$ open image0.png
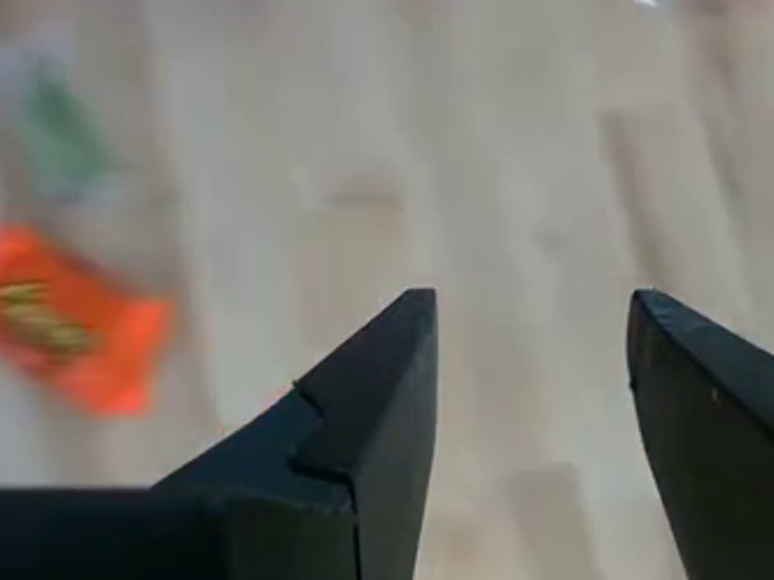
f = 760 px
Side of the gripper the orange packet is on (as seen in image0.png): left
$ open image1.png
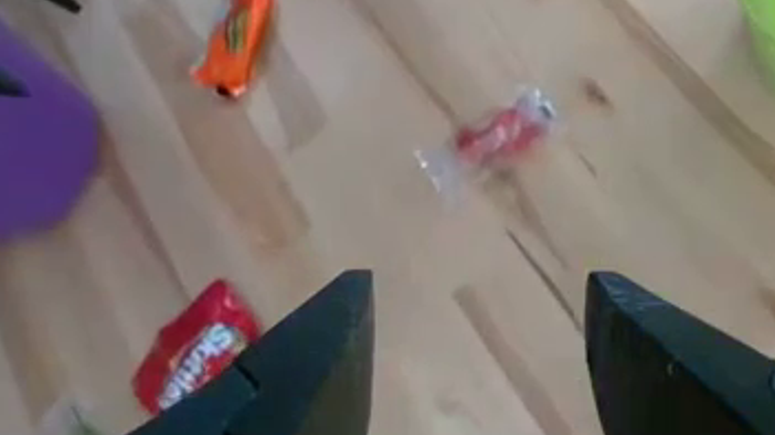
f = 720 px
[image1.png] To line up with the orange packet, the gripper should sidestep left.
